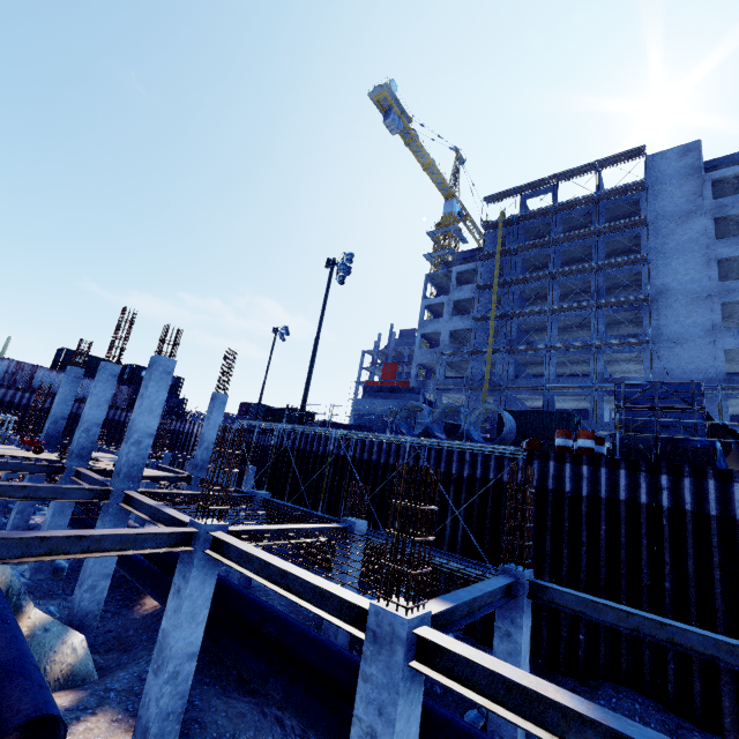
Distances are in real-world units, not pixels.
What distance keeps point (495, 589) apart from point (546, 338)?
32654 mm

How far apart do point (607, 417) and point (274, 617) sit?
39693 mm

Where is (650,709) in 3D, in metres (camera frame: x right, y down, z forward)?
(7.03, 8.51, 9.24)

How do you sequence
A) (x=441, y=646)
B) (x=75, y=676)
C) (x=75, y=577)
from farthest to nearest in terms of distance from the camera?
(x=75, y=577) → (x=75, y=676) → (x=441, y=646)

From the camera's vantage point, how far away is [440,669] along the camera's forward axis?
14.5ft

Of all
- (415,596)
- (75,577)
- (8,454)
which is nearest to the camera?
(415,596)

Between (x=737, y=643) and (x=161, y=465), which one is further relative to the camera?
(x=161, y=465)

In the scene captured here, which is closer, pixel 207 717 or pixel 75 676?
pixel 207 717

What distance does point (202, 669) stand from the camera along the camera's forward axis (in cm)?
940

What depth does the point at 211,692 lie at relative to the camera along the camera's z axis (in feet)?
28.7

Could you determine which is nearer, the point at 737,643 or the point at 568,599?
the point at 737,643

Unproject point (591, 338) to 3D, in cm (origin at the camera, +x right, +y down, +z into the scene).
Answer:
(2105, -290, 3500)

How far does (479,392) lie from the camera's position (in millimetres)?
40250

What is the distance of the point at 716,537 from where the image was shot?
31.9 feet

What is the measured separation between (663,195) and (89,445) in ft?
157

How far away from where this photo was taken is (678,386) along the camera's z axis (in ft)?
38.9

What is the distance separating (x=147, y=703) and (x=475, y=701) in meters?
6.82

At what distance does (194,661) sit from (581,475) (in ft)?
38.1

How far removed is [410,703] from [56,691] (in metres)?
9.70

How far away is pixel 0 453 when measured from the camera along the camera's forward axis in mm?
13711

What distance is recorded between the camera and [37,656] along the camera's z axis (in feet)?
29.1

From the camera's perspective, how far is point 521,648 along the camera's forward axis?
25.9 feet

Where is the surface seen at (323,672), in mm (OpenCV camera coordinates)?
(-938, 6236, 7602)
